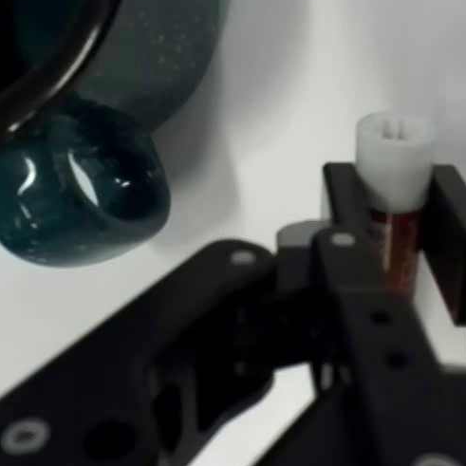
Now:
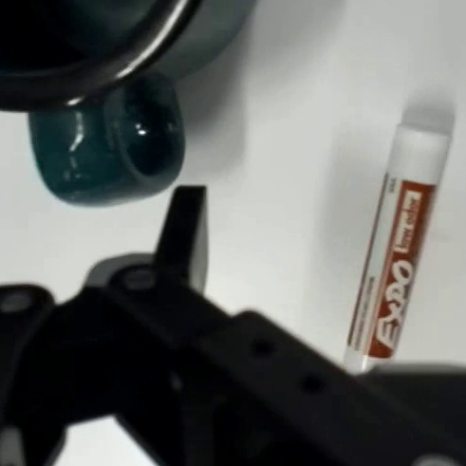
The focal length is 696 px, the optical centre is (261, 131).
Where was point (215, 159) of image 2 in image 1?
[207, 214]
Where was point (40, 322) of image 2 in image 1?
on the gripper
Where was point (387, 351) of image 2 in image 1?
hidden
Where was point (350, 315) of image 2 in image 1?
hidden
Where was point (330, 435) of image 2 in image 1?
on the gripper
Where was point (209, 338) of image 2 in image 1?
on the gripper
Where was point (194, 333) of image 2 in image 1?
on the gripper
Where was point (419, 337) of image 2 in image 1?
out of view
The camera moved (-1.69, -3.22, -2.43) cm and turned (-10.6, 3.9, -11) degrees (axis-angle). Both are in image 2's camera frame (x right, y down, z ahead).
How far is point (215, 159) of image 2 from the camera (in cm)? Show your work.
Same point in image 1: (207, 214)
Lens distortion: small
Corrected for the turn = (207, 214) rotated by (10.6, -3.9, 11) degrees = (157, 69)
Disparity in y = 69 − 159 = -90 px
Pixels from centre = 69 − 131 = -62 px
Depth = (focal length × move down − pixels from centre × move ahead) ÷ disparity = (696 × (-3.22) − (-62) × (-2.43)) ÷ (-90) = (-2241.12 − 150.66) ÷ (-90) = -2391.78 ÷ (-90) = 26.6 cm
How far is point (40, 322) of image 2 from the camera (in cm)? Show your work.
Same point in image 1: it moves with the camera, so can't triangulate
Depth ≈ 10.3 cm
